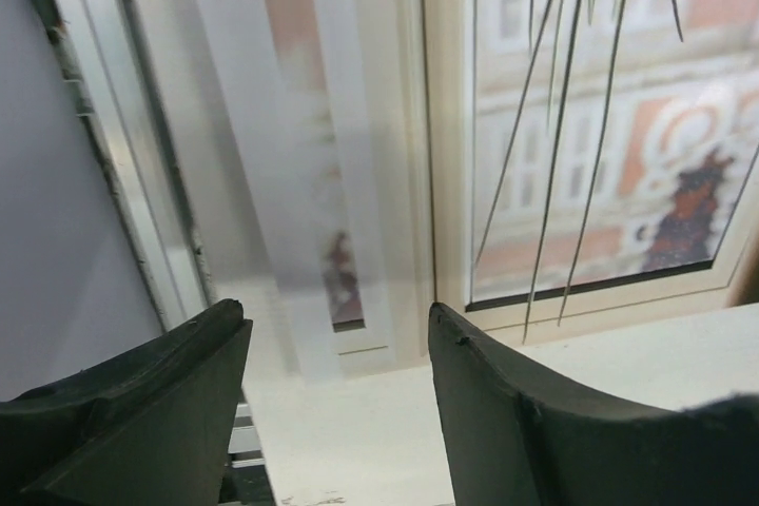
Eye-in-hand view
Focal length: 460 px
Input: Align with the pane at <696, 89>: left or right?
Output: Hmm, right.
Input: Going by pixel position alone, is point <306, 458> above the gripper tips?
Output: No.
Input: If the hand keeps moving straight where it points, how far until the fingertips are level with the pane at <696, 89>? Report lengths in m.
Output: Approx. 0.046 m.
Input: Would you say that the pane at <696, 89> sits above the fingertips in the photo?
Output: Yes.
